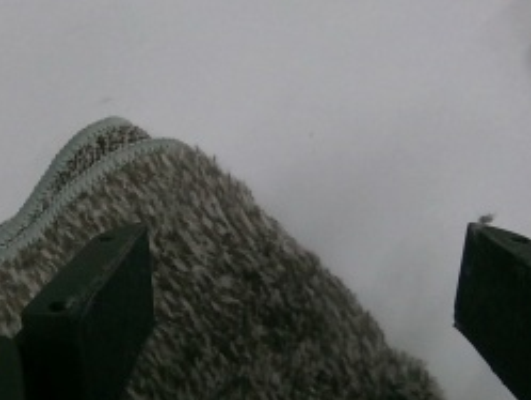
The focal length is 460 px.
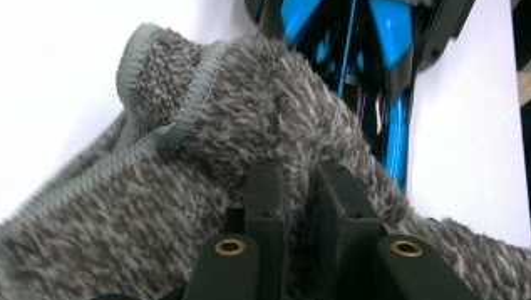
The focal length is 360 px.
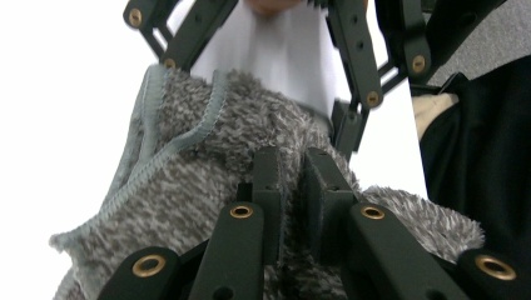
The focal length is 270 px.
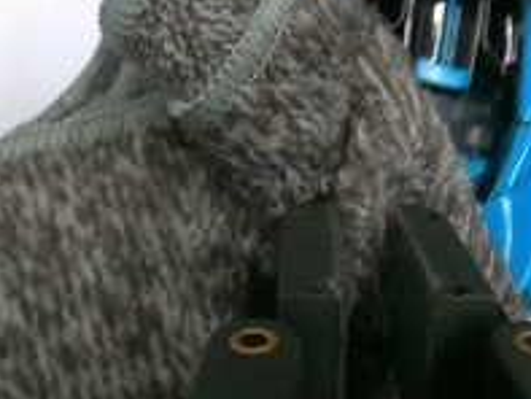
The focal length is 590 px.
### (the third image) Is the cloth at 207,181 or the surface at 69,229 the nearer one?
cloth at 207,181

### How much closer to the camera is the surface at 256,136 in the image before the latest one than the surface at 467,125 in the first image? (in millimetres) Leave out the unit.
75

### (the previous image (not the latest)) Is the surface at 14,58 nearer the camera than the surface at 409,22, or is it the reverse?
surface at 409,22

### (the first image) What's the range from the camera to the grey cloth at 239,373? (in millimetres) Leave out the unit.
90

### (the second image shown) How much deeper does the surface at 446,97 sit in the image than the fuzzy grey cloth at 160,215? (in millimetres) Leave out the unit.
76

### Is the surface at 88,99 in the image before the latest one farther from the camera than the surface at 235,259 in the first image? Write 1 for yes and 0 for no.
1

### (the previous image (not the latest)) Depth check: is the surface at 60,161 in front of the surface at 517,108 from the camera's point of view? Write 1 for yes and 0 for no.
1

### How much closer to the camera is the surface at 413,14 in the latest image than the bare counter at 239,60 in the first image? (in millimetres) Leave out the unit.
55

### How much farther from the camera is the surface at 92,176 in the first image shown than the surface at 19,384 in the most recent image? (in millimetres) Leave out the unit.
21

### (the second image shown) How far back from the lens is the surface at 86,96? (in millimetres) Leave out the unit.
151

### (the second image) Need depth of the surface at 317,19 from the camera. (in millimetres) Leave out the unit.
144

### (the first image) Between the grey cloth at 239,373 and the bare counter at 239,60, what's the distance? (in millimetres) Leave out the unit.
133

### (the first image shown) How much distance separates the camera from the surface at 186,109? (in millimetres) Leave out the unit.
177

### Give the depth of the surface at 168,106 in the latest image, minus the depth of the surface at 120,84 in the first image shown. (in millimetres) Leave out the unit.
-87

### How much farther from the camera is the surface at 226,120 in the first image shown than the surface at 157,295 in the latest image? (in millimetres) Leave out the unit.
77

